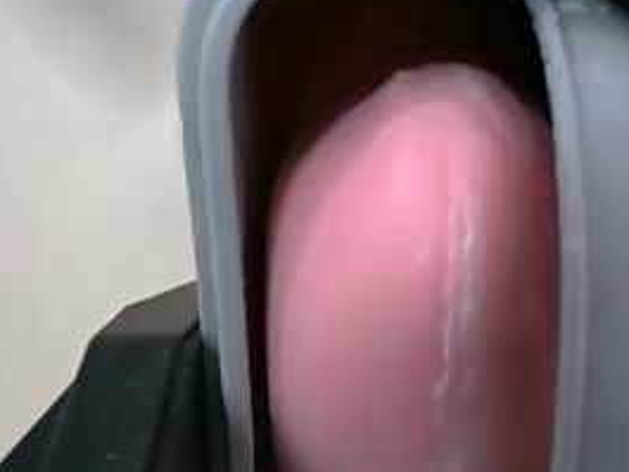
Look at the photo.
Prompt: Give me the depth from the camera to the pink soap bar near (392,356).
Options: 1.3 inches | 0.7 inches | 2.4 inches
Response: 2.4 inches

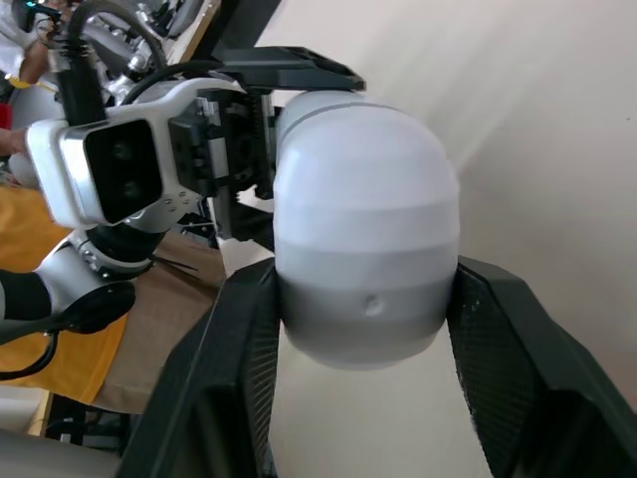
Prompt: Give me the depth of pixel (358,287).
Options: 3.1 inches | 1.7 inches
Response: 3.1 inches

